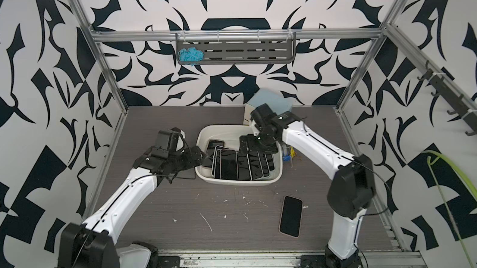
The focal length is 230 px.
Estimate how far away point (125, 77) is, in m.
1.124
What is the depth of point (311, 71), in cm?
110.8
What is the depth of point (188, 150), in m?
0.743
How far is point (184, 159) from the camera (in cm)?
73.6
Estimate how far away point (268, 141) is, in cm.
73.7
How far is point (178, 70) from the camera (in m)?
1.093
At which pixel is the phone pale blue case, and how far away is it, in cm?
(258, 169), 95.2 cm
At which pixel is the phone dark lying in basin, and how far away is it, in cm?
(208, 156), 100.9 cm
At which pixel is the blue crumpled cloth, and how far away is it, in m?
(191, 56), 0.922 m
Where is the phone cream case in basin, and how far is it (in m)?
(227, 172), 0.934 m
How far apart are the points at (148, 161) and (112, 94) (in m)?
0.722
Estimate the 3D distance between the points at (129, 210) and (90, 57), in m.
0.790
